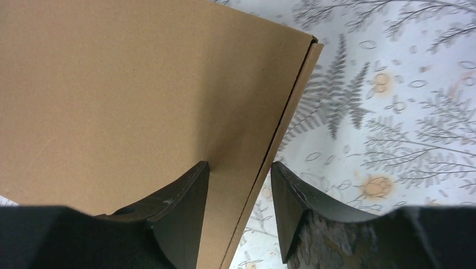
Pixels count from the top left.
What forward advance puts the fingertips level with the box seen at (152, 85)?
The box seen at (152, 85) is 4cm ahead.

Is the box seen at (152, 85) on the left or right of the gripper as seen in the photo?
Left, judging by the image.

